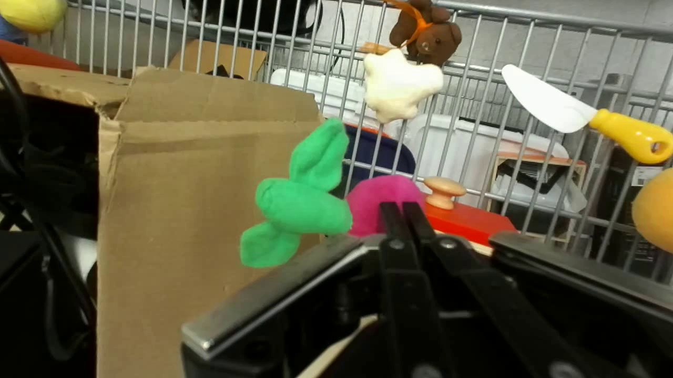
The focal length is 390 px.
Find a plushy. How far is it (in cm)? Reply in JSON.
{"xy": [431, 35], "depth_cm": 30.0}
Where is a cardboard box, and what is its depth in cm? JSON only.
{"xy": [195, 140], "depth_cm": 22.4}
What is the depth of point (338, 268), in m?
0.114
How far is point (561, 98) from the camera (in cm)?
30.1
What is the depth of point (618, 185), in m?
0.729
